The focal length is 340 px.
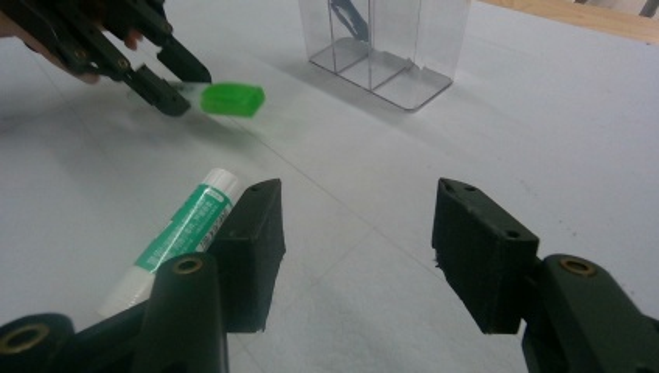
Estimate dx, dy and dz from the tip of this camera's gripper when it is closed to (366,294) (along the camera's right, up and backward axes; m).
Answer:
(0.010, -0.049, -0.060)

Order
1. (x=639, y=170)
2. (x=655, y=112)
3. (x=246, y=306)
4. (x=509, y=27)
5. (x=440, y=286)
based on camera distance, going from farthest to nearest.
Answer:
(x=509, y=27) > (x=655, y=112) > (x=639, y=170) > (x=440, y=286) > (x=246, y=306)

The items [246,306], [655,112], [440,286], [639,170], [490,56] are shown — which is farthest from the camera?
[490,56]

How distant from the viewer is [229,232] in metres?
0.072

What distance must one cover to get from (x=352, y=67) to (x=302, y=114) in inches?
2.25

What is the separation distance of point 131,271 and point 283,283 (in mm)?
75

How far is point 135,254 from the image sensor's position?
20.1 centimetres

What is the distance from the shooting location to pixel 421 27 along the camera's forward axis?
0.687 ft

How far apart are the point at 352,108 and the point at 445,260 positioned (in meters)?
0.197

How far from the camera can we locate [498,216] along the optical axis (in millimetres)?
76

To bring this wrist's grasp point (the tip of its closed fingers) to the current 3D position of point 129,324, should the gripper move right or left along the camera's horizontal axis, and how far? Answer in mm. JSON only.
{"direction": "left", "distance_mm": 45}

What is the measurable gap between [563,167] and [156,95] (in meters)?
0.274

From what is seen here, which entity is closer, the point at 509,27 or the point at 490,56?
the point at 490,56

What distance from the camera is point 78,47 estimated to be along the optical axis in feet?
0.667

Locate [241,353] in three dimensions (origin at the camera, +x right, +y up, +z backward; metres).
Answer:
(-0.041, -0.080, -0.160)

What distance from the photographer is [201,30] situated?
39.0 centimetres

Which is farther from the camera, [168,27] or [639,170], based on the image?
[168,27]

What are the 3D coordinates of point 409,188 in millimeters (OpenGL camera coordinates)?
(51, -2, -213)

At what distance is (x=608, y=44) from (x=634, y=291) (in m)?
0.240

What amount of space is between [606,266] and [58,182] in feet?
1.158

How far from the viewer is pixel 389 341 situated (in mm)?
157

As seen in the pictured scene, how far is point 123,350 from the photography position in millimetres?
57

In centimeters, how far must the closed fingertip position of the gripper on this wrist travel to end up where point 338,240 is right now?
8.6

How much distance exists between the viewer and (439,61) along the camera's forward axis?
24.4cm

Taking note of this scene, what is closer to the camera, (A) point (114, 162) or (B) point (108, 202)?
(B) point (108, 202)

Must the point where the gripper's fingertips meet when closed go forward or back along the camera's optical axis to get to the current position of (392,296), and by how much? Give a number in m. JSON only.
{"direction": "forward", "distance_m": 0.058}

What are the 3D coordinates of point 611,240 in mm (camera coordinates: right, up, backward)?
(152, -29, -180)
